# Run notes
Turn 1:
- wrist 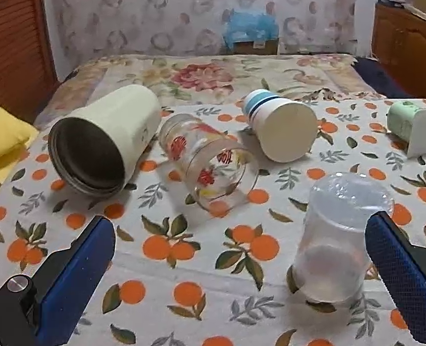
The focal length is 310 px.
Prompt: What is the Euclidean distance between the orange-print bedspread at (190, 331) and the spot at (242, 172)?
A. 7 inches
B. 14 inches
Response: A.

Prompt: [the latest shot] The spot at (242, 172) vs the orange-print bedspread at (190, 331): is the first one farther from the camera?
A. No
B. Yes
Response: B.

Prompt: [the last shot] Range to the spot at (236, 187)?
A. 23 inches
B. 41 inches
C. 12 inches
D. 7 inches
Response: C.

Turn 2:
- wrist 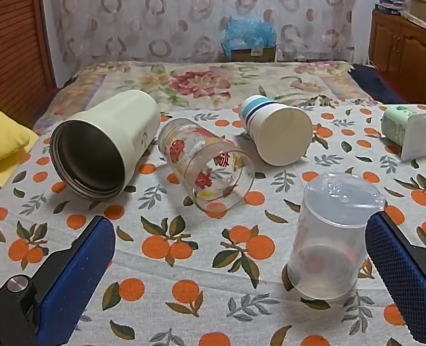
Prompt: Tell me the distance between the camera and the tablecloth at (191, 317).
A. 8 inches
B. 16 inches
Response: A.

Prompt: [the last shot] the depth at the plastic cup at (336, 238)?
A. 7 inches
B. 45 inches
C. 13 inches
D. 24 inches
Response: A.

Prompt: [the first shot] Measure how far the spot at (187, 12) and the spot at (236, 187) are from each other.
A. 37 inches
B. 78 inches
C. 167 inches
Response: B.

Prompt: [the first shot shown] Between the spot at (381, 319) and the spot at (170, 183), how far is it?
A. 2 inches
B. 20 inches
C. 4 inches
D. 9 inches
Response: D.

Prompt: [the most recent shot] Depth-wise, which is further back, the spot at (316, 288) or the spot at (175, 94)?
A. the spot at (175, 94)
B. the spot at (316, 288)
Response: A.

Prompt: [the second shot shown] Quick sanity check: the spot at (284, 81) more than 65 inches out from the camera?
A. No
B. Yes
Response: A.

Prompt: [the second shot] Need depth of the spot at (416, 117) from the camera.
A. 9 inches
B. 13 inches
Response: B.

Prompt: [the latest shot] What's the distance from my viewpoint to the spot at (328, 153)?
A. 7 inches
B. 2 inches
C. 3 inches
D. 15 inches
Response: D.

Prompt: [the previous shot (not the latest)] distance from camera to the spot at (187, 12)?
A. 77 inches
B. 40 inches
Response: A.

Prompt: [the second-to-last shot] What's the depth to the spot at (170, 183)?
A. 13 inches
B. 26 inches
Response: A.

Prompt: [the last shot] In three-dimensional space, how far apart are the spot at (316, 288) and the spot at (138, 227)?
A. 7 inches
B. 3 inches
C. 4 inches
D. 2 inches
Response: A.

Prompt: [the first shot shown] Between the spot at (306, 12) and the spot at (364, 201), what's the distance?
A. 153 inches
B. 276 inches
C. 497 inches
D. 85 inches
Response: D.

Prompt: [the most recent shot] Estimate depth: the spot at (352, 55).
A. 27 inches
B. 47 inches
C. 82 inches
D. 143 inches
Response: C.

